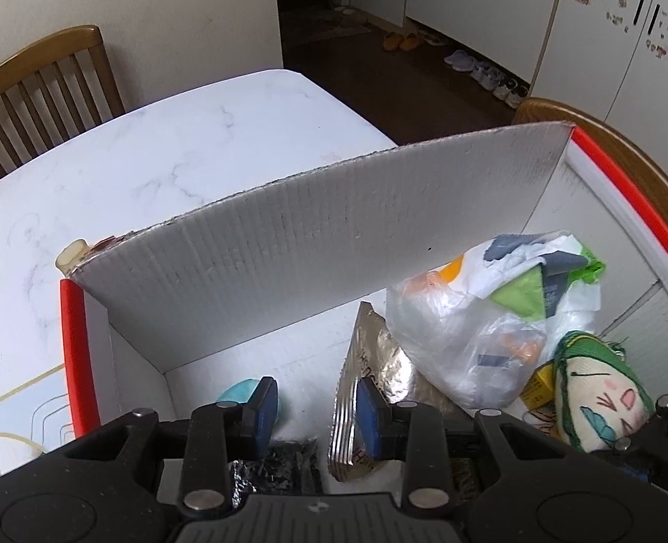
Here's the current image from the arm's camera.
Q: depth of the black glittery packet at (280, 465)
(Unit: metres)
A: 0.169 metres
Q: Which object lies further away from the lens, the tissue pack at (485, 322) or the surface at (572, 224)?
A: the surface at (572, 224)
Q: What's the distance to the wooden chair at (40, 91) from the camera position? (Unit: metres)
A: 0.717 metres
